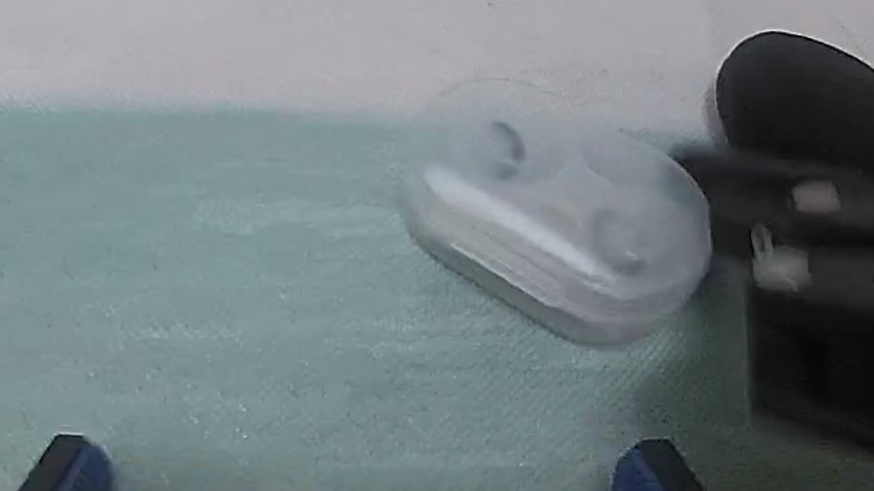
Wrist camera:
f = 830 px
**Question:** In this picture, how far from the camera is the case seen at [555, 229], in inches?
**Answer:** Approx. 5.9 in

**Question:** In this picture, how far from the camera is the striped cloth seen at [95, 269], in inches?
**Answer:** Approx. 5.6 in

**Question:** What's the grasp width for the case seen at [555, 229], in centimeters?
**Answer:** Approx. 5.8 cm

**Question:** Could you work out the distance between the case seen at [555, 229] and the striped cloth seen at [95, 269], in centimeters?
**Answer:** Approx. 8.4 cm

